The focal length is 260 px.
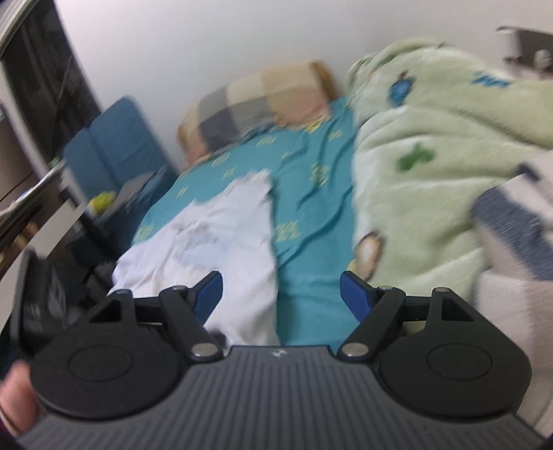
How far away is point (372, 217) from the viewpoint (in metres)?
0.231

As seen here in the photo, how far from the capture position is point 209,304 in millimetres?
110

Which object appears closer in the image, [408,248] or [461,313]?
[461,313]

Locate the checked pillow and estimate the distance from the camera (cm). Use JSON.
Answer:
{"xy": [262, 100], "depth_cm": 105.7}

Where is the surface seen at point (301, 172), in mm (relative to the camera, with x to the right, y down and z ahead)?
(52, -111, 663)

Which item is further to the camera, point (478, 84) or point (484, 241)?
point (478, 84)

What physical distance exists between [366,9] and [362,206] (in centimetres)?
114.2

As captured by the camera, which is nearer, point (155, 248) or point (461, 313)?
point (461, 313)

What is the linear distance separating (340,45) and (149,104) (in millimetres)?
1117

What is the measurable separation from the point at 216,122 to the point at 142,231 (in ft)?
1.915

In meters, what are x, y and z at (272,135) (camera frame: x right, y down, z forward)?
(-0.033, -0.320, 1.000)

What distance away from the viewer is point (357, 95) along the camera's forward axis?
0.508 m

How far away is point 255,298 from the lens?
0.337 metres

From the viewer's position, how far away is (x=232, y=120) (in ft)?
3.505

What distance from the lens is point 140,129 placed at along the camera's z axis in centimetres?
131.2

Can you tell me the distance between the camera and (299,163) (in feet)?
2.336

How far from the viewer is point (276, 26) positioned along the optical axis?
3.489 ft

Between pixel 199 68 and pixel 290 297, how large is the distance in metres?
1.298
